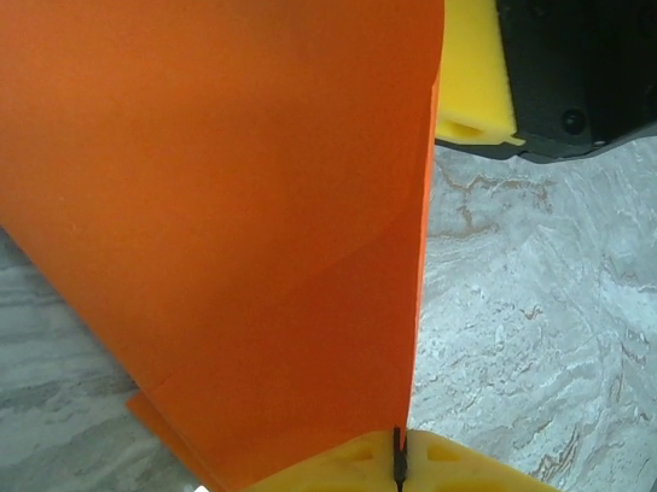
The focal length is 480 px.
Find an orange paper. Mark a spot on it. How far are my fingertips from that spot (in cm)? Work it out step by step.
Where the fingertips would meet: pixel (399, 459), depth ≈ 9.3 cm
Orange paper: pixel (215, 153), depth ≈ 9.0 cm
Forward = object depth - fingertip depth = 9.0 - 9.3 = -0.3 cm
Right of the fingertips ≈ -3.5 cm
Down from the fingertips ≈ -6.0 cm
Straight-line distance = √(forward² + right² + down²) = √((-0.3)² + (-3.5)² + (-6.0)²) = 7.0 cm
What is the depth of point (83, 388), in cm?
8.6
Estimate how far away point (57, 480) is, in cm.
8.3
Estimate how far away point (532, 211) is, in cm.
18.8
